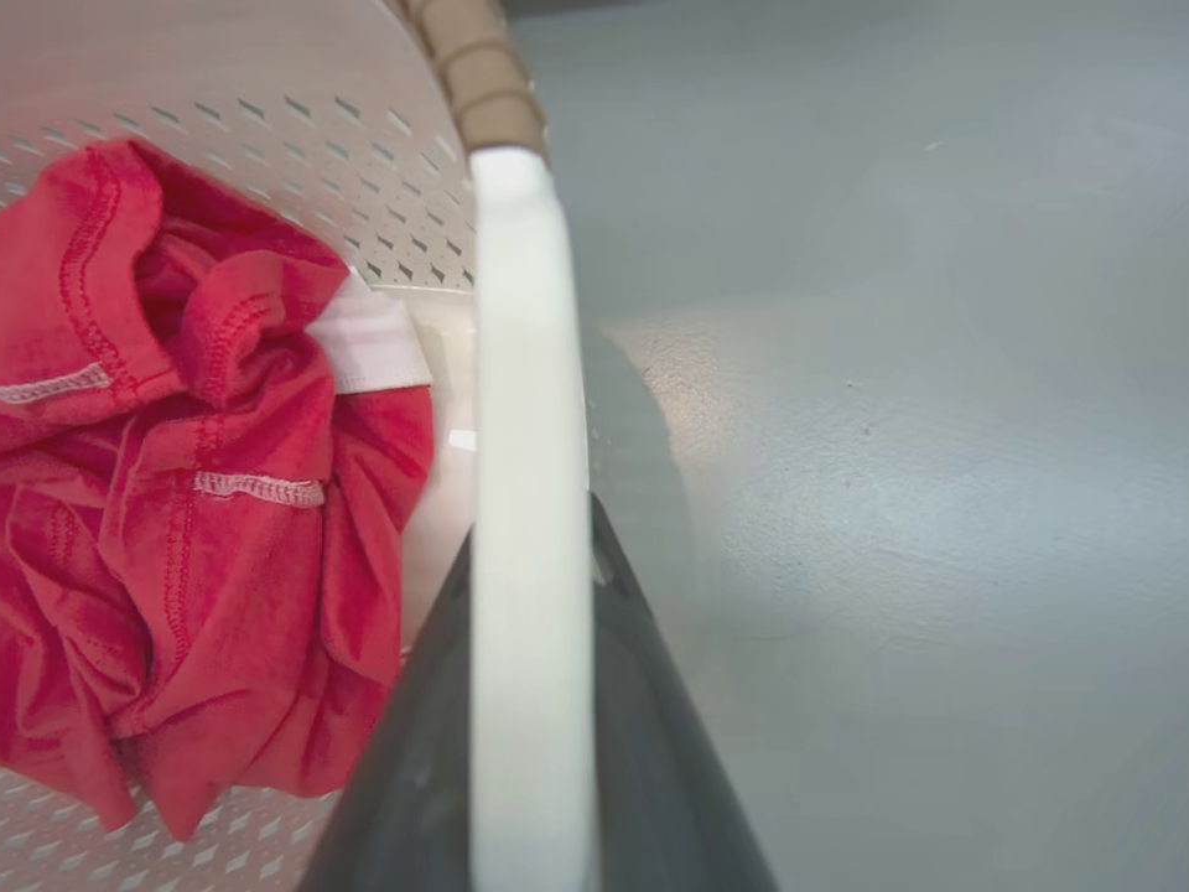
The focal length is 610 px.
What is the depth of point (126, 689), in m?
0.172
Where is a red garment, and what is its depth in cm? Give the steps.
Position in the image: (162, 608)
Edges: (7, 208), (319, 793)
Span in pixels = √((319 − 7)² + (793 − 208)²) = 663 px
True span ≈ 18.3 cm
Distance = focal length × true span / span in pixels = 610 × 18.3 / 663 = 16.8 cm
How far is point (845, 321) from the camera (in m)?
0.192
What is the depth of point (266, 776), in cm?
17.8
